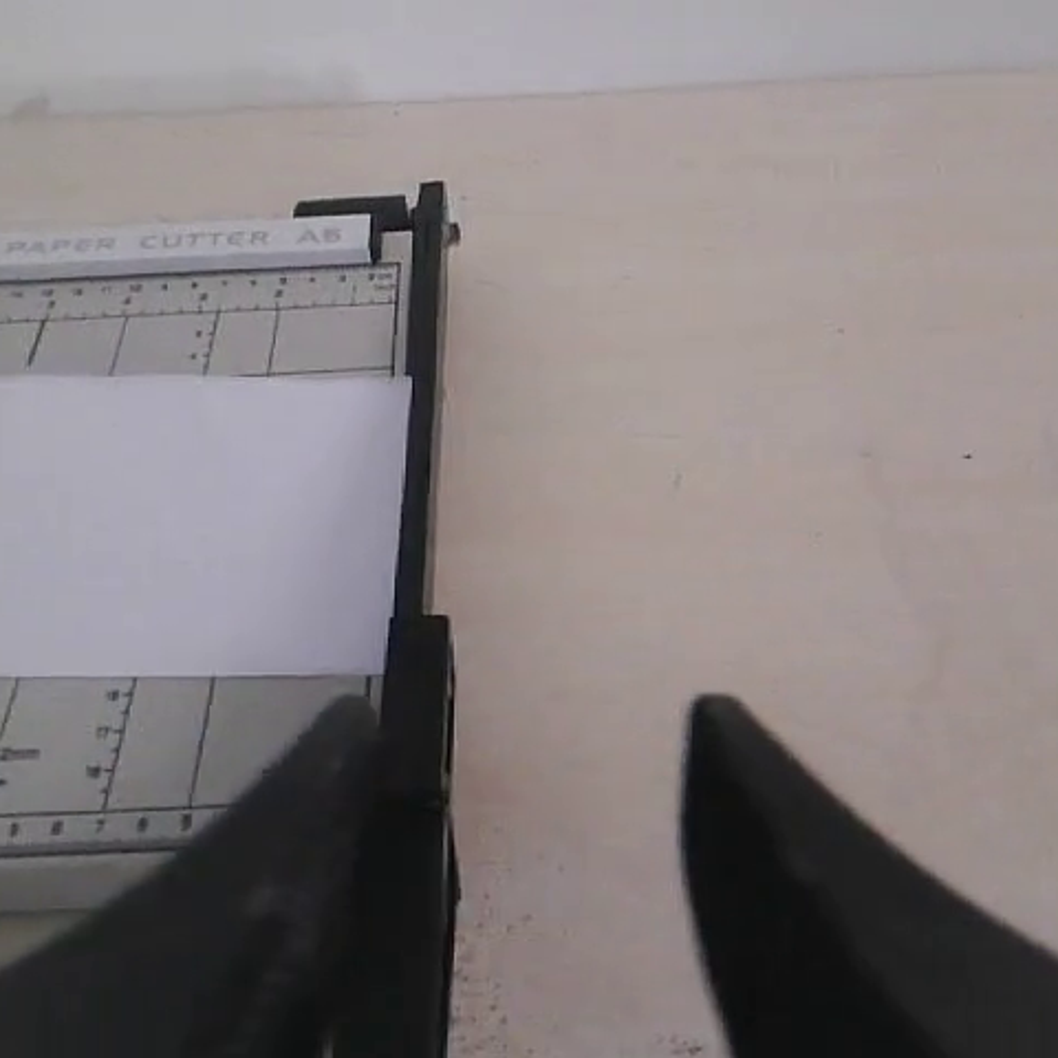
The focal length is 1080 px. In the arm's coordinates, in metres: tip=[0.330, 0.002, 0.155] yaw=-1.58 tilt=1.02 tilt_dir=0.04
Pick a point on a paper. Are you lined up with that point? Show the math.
Paper: pixel (42, 527)
Where the gripper would land if lowered straight down: below the picture
Offset right in the picture ≈ -0.148 m
Offset up in the picture ≈ 0.132 m
Picture right, in the arm's axes = (cos(yaw), sin(yaw)) = (cos(-1.58), sin(-1.58)) = (-0.009, -1.000)
Picture up, in the arm's axes = (-sin(yaw), cos(yaw)) = (1.000, -0.009)
Move = offset right · picture right + offset up · picture up = -0.148 · (-0.009, -1.000) + 0.132 · (1.000, -0.009) = (0.133, 0.147) m
Target = tip + move = (0.330, 0.002) + (0.133, 0.147) = (0.463, 0.149) m
Length of the move = √(0.133² + 0.147²) = 0.198 m
Lined up (within 0.02 m)? 0.198 ≥ 0.02, so no
